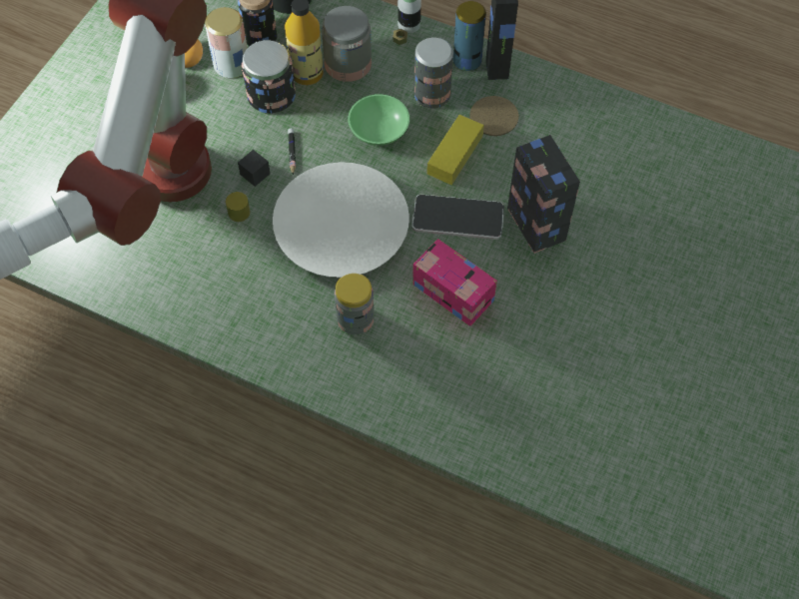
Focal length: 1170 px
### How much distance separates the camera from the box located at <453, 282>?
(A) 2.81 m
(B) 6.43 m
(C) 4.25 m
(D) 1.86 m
D

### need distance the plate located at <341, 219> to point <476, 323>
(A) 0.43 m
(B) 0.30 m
B

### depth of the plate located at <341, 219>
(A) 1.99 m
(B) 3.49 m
A

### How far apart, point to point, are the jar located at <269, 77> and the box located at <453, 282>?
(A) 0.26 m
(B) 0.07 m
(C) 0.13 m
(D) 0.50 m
D

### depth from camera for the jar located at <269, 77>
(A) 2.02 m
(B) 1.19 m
A

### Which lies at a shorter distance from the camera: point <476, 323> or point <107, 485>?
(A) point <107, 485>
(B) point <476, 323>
B

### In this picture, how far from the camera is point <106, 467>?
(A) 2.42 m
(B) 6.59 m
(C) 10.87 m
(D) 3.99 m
A

